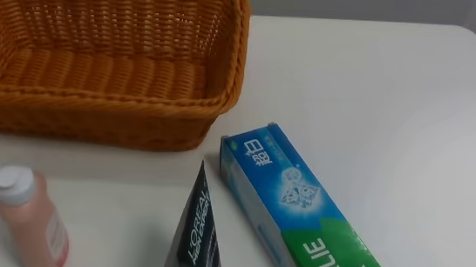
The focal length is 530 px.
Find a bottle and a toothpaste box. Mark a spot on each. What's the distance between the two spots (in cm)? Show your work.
Bottle: pixel (25, 207), depth ≈ 37.7 cm
Toothpaste box: pixel (328, 266), depth ≈ 40.7 cm
Difference in the image plane ≈ 22.6 cm
Depth difference = 40.7 − 37.7 = 3.0 cm
Distance = √(difference in the image plane² + depth difference²) = √(22.6² + 3.0²) = 22.8 cm
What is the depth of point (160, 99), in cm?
44.0
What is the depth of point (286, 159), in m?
0.47
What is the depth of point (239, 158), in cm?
46.7
